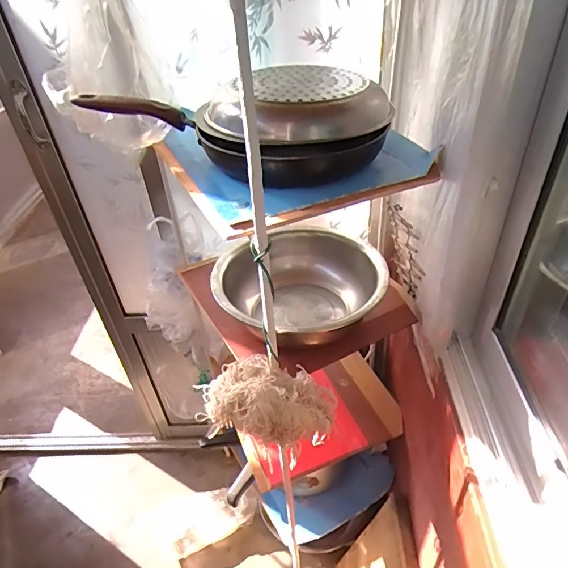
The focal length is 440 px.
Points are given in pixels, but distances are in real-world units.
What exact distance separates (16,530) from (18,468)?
24.0 centimetres

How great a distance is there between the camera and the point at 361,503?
1110 millimetres

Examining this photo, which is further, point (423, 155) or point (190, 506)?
point (190, 506)

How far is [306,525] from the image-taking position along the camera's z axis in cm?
110.2

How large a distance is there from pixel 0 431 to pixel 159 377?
881mm

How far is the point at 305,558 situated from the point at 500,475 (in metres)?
0.890

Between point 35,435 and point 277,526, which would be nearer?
point 277,526

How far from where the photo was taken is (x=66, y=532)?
1324 mm

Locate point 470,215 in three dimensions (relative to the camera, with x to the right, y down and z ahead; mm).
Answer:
(236, -86, 563)

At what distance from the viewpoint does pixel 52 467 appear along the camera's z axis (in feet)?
4.926

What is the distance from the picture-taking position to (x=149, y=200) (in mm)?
993

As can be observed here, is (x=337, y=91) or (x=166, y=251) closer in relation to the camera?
(x=337, y=91)

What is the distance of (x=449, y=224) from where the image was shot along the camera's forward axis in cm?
60.7

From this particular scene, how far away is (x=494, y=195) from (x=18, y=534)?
154.4 cm

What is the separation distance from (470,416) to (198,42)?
0.734 m

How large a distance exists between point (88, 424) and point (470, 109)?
1.589 meters

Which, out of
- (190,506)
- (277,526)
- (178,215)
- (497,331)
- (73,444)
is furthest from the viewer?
(73,444)

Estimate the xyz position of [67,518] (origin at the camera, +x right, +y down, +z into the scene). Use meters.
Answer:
(-0.665, 0.721, 1.369)

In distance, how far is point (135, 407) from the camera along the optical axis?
1650mm

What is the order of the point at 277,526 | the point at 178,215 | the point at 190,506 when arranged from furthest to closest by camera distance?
1. the point at 190,506
2. the point at 277,526
3. the point at 178,215

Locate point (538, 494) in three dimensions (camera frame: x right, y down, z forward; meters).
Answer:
(0.285, 0.235, 0.497)

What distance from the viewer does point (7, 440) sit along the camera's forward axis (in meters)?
1.586

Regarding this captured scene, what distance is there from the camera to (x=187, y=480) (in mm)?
1481
